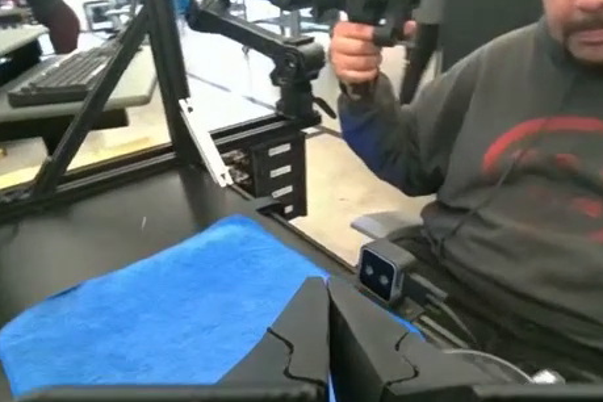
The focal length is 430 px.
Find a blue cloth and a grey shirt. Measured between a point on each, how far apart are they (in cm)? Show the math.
Blue cloth: at (162, 322), depth ≈ 37.9 cm
Grey shirt: at (551, 147), depth ≈ 63.0 cm
Difference in the image plane ≈ 54.4 cm
Depth difference = 63.0 - 37.9 = 25.1 cm
Total distance = √(difference in the image plane² + depth difference²) = √(54.4² + 25.1²) = 59.9 cm
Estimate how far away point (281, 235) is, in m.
0.48
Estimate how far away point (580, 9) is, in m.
0.52
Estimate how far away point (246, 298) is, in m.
0.40
